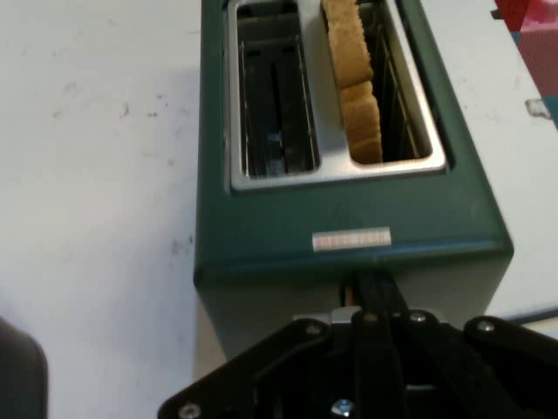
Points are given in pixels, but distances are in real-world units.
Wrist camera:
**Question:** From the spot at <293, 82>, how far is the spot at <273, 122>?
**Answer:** Approximately 1.3 in

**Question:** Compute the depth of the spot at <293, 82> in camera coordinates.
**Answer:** Approximately 13.9 in

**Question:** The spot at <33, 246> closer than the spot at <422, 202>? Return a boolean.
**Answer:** False

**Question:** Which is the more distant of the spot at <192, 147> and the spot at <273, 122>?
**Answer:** The spot at <192, 147>

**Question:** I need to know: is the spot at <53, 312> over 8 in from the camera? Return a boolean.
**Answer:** True

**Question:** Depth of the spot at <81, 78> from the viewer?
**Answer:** Approximately 21.5 in

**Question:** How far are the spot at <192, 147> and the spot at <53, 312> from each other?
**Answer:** Approximately 7.0 in

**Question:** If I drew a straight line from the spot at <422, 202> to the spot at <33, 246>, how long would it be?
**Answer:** Approximately 13.1 in

